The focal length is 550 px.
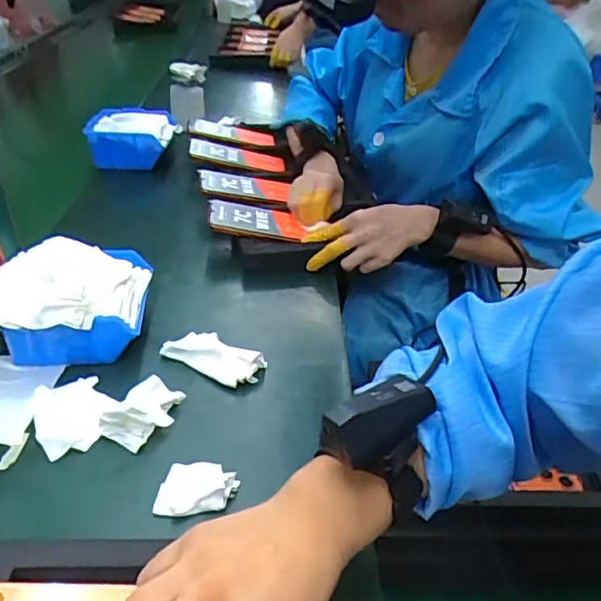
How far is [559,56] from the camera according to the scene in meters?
0.67

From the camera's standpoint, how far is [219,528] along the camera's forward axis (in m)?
0.32

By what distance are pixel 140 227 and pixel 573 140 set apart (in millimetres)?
613

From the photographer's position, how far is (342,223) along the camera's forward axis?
0.70 meters

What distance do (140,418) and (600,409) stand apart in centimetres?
35.1

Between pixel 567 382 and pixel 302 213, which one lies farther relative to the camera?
pixel 302 213

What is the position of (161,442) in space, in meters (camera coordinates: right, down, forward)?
(-0.122, 0.124, 0.483)

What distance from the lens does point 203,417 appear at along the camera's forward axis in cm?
50.6

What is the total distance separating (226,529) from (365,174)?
68.9cm

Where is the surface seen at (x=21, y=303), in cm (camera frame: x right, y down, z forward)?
(-24.9, 0.3, 49.2)

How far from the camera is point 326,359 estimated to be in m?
0.58

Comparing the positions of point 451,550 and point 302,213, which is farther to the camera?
point 302,213

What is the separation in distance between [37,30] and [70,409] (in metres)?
1.42

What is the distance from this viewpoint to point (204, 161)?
832mm

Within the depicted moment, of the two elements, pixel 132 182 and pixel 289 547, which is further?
pixel 132 182

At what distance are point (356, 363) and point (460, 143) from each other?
381 millimetres

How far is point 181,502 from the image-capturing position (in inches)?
16.68

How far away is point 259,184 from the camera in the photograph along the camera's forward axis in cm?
83.8

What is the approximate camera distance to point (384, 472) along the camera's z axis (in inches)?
12.72

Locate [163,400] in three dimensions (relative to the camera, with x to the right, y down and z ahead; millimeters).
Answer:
(-125, 91, 504)

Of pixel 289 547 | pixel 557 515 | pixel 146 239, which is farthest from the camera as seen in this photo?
pixel 146 239

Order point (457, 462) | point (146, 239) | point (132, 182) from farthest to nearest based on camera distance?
1. point (132, 182)
2. point (146, 239)
3. point (457, 462)

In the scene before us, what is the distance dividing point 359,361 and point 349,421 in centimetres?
60.8
